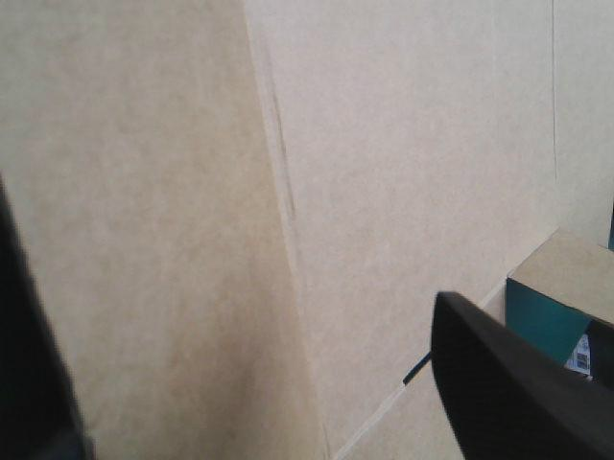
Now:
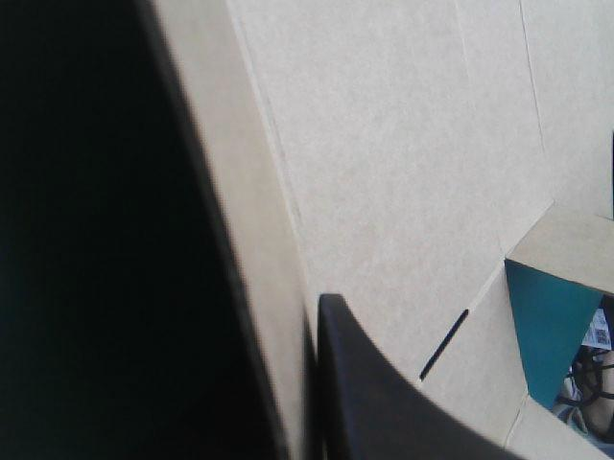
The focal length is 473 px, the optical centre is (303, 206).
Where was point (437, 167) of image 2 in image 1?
[451, 180]
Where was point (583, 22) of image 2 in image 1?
[610, 55]
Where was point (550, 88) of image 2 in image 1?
[569, 116]
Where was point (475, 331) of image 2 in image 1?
hidden
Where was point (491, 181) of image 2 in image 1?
[501, 200]
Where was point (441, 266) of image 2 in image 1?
[442, 277]
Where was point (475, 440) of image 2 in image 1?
on the gripper
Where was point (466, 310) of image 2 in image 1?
hidden
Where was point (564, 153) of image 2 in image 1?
[574, 182]
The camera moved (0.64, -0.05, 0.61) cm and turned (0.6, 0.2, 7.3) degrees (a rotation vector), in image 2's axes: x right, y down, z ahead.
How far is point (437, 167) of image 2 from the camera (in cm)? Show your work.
Same point in image 1: (451, 180)
Lens distortion: small
With the camera's turn undone = (451, 180) rotated by (-0.6, -0.2, -7.3) degrees = (445, 167)
Parallax in x = 445 - 437 = 8 px, too small to triangulate
Estimated depth: about 26.9 cm
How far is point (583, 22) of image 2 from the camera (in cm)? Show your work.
Same point in image 1: (610, 55)
Lens distortion: small
With the camera's turn undone = (610, 55) rotated by (-0.6, -0.2, -7.3) degrees = (585, 23)
Parallax in x = 585 - 583 = 2 px, too small to triangulate
Estimated depth: about 45.1 cm
